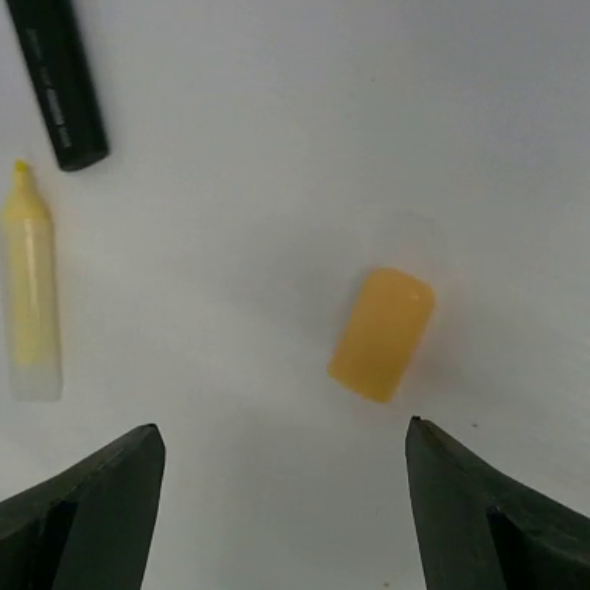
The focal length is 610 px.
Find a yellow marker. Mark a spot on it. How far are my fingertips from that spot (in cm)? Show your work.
Where the fingertips would meet: pixel (283, 436), depth ≈ 14.9 cm
Yellow marker: pixel (26, 222), depth ≈ 25.3 cm
Ahead = object depth − fingertip depth = 25.3 − 14.9 = 10.4 cm
Right of the fingertips ≈ -11.1 cm
Down from the fingertips ≈ -7.6 cm
Distance = √(ahead² + right² + down²) = √(10.4² + (-11.1)² + (-7.6)²) = 17.0 cm
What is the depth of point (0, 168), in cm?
26.7
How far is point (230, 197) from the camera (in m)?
0.22
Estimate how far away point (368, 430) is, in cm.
21.3
